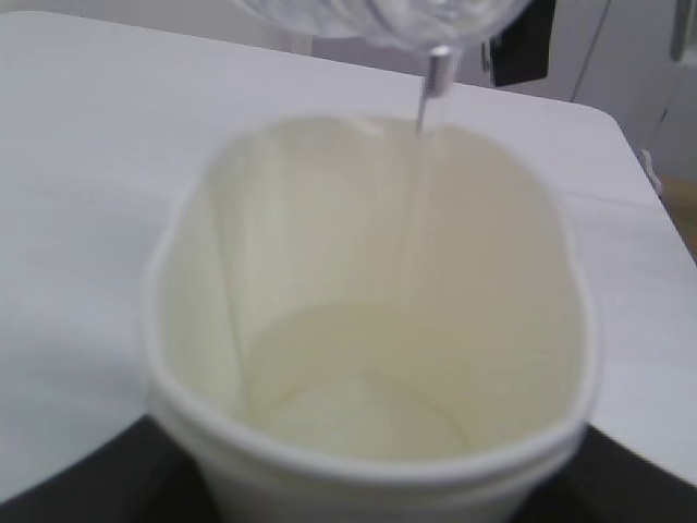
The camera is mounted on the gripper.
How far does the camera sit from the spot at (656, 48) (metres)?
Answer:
1.189 m
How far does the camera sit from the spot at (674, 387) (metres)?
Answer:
0.217 m
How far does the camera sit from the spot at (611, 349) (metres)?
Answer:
0.230 m
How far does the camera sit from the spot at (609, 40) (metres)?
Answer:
1.180 m
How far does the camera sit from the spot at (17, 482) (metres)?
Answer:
0.159 m
